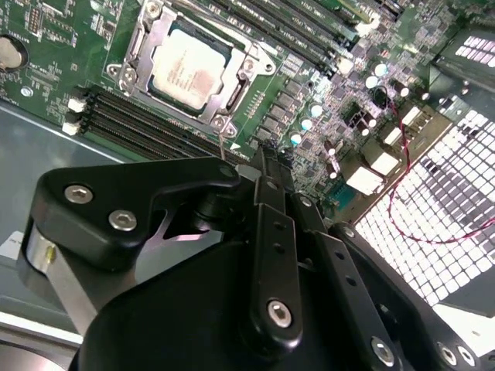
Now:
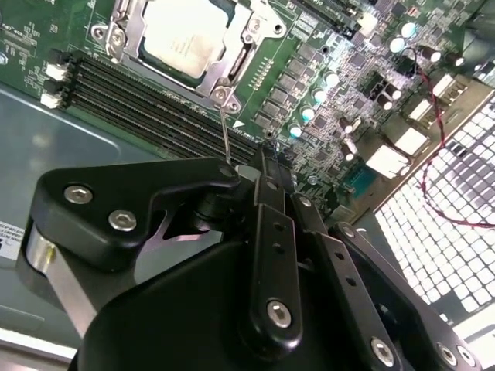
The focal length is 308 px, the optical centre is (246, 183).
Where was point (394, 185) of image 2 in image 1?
[371, 201]
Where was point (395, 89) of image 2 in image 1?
[371, 118]
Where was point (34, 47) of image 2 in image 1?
[56, 82]
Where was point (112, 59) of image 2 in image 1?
[124, 93]
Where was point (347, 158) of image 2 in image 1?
[331, 176]
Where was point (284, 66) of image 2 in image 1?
[274, 98]
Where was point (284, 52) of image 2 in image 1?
[274, 87]
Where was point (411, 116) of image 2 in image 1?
[385, 141]
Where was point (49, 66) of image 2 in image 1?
[70, 100]
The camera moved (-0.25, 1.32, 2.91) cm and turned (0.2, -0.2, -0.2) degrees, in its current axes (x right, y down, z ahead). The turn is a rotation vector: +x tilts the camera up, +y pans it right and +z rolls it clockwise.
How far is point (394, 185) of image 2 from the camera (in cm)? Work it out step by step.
Match in image 1: (371, 201)
Lens distortion: small
Without the rotation = (371, 201) rotated by (-0.2, 0.2, 0.2) degrees = (372, 203)
Parallax in x = 372 - 394 = -22 px
Pixels from centre = 372 - 246 = 126 px
Depth = (focal length · move right - pixels from centre · move ahead) / parallax = (308 · (-0.25) - 126 · 2.91) / (-22) = (-77 - 366.66) / (-22) = -443.66 / (-22) = 20.2 cm
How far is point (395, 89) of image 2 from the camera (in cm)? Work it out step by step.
Match in image 1: (371, 118)
Lens distortion: small
Without the rotation = (371, 118) rotated by (-0.2, 0.2, 0.2) degrees = (372, 119)
Parallax in y = 119 - 89 = 30 px
Pixels from centre = 119 - 183 = -64 px
Depth = (focal length · move down - pixels from centre · move ahead) / parallax = (308 · 1.32 - (-64) · 2.91) / 30 = (406.56 - (-186.24)) / 30 = 592.8 / 30 = 19.8 cm
